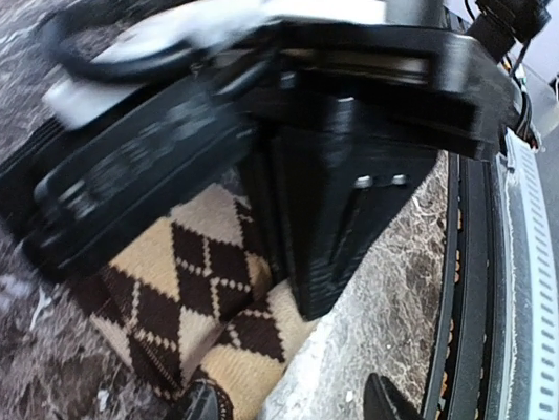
**Who is nearer to the camera, pixel (167, 210) or pixel (488, 29)?**
I'd say pixel (167, 210).

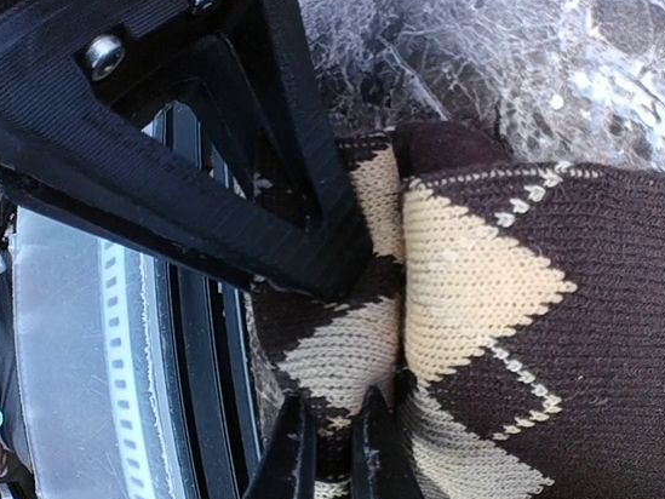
**Who is nearer to the camera, pixel (351, 133) or pixel (523, 190)?**
I'd say pixel (523, 190).

